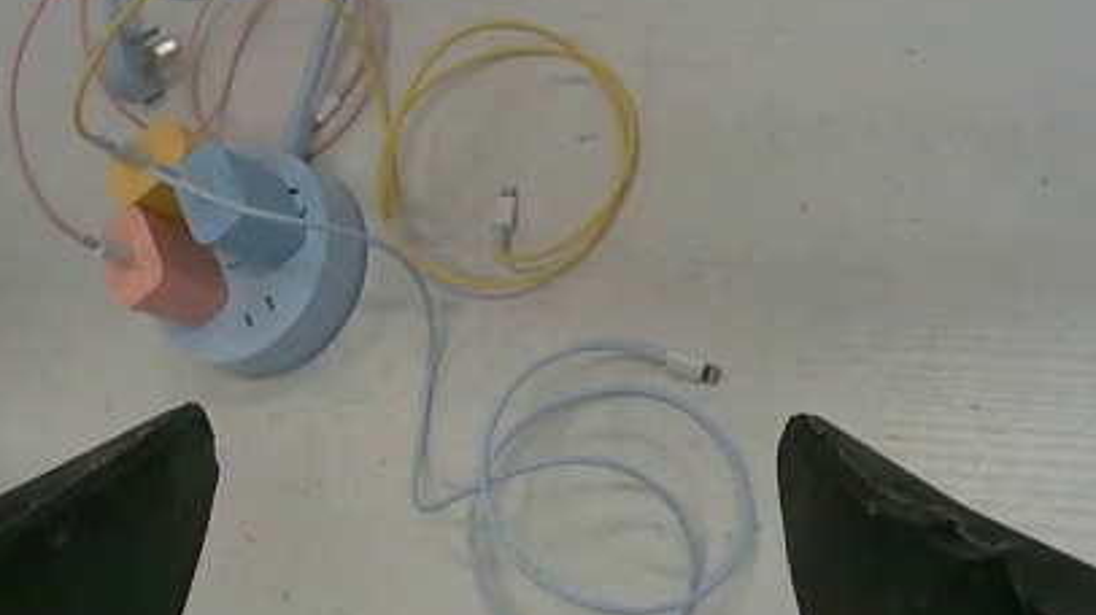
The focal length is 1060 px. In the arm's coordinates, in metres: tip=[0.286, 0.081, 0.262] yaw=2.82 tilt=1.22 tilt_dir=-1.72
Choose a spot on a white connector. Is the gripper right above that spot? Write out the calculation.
White connector: at (678, 365)
Going straight down, the gripper lands at: (820, 559)
Offset right in the picture ≈ -0.046 m
Offset up in the picture ≈ 0.073 m
Picture right, in the arm's axes = (cos(yaw), sin(yaw)) = (cos(2.82), sin(2.82)) = (-0.949, 0.316)
Picture up, in the arm's axes = (-sin(yaw), cos(yaw)) = (-0.316, -0.949)
Move = offset right · picture right + offset up · picture up = -0.046 · (-0.949, 0.316) + 0.073 · (-0.316, -0.949) = (0.021, -0.084) m
Goal = tip + move = (0.286, 0.081) + (0.021, -0.084) = (0.307, -0.003) m
Distance to move = √(0.021² + (-0.084)²) = 0.087 m
Lined up (within 0.02 m)? 0.087 ≥ 0.02, so no
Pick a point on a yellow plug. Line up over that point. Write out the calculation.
Yellow plug: at (168, 141)
Going straight down, the gripper lands at: (820, 559)
Offset right in the picture ≈ -0.239 m
Offset up in the picture ≈ 0.171 m
Picture right, in the arm's axes = (cos(yaw), sin(yaw)) = (cos(2.82), sin(2.82)) = (-0.949, 0.316)
Picture up, in the arm's axes = (-sin(yaw), cos(yaw)) = (-0.316, -0.949)
Move = offset right · picture right + offset up · picture up = -0.239 · (-0.949, 0.316) + 0.171 · (-0.316, -0.949) = (0.173, -0.238) m
Goal = tip + move = (0.286, 0.081) + (0.173, -0.238) = (0.459, -0.157) m
Distance to move = √(0.173² + (-0.238)²) = 0.294 m
Lined up already (within 0.02 m)? 0.294 ≥ 0.02, so no
